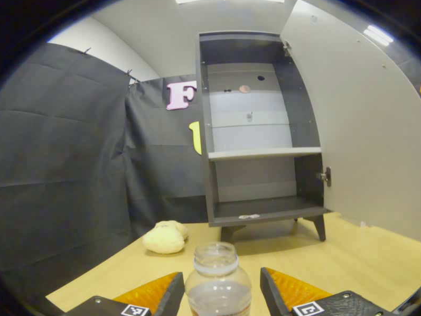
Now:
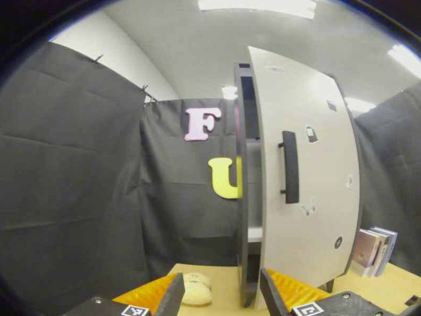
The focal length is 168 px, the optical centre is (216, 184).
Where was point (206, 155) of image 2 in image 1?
[187, 120]
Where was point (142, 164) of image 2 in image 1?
[127, 133]
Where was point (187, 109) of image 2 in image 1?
[168, 84]
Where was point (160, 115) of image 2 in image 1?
[144, 92]
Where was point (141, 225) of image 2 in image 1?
[127, 190]
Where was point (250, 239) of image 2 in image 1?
[208, 156]
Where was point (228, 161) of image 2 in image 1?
hidden
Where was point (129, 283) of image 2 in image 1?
[113, 247]
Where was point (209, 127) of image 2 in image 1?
[189, 97]
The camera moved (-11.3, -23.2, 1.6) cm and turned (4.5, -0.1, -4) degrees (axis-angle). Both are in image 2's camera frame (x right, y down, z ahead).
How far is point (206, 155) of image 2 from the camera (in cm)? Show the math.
Same point in image 1: (187, 120)
Lens distortion: too large to triangulate
Depth ≈ 122.0 cm
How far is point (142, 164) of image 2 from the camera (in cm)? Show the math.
Same point in image 1: (127, 133)
Lens distortion: too large to triangulate
Depth ≈ 112.8 cm
